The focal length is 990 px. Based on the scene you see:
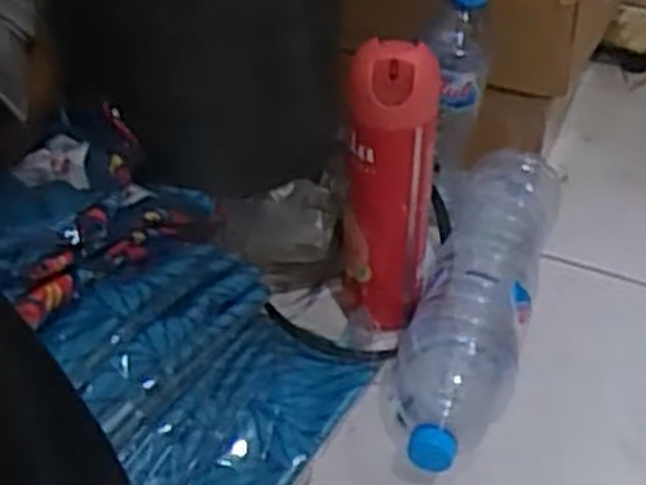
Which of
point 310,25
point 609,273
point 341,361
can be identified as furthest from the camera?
point 609,273

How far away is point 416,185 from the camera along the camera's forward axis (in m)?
0.763

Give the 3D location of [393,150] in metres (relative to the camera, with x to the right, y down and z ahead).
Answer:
(0.051, -0.066, 0.714)

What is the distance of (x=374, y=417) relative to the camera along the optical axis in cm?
75.0

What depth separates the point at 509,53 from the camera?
864mm

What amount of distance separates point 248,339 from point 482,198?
259 millimetres

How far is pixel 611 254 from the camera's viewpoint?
895mm

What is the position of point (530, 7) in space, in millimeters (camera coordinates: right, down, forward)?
(176, -199, 822)

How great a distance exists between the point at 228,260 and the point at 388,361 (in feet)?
0.519

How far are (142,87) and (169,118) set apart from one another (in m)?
0.037

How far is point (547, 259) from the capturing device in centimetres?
88.9

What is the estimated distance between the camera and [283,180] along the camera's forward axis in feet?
2.849

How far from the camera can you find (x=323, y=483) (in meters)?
0.709

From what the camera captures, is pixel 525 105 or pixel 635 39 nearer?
pixel 525 105

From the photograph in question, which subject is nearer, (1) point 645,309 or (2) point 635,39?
(1) point 645,309

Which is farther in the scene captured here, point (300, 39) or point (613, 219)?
point (613, 219)

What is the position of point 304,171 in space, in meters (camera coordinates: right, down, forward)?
(-0.016, -0.061, 0.855)

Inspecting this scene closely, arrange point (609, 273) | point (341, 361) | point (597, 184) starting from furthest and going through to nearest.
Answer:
point (597, 184) → point (609, 273) → point (341, 361)

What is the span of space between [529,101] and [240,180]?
27.6cm

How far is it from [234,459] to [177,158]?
0.303 m

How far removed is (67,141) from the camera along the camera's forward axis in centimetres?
75.9

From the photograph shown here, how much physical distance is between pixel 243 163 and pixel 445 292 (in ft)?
0.754

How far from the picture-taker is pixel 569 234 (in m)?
0.912
